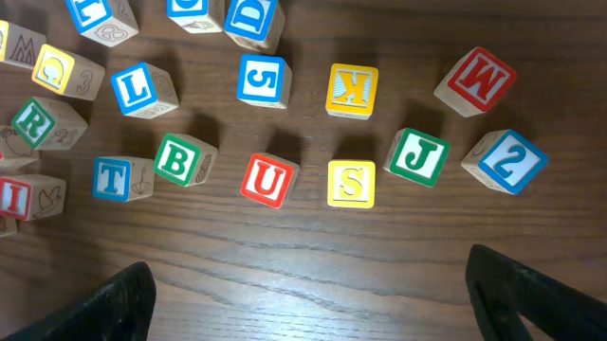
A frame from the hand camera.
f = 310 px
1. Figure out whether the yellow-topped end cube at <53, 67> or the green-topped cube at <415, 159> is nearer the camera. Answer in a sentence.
The nearer one is the green-topped cube.
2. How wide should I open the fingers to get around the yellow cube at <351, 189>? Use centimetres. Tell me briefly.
3.0 centimetres
